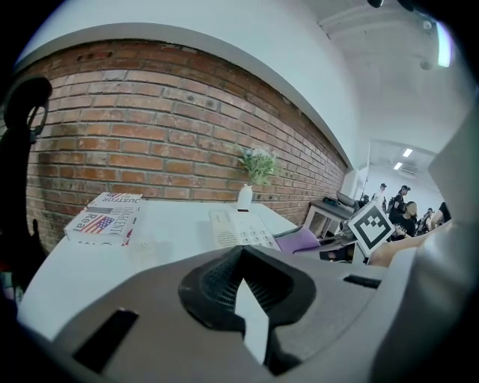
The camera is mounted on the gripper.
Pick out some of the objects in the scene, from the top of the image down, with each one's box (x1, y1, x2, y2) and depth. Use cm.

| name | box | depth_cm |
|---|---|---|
| green flower bouquet | [239, 147, 277, 186] | 49.9 |
| white flower vase | [237, 184, 253, 210] | 50.8 |
| white telephone | [210, 210, 281, 251] | 27.4 |
| purple folder | [274, 226, 320, 254] | 21.4 |

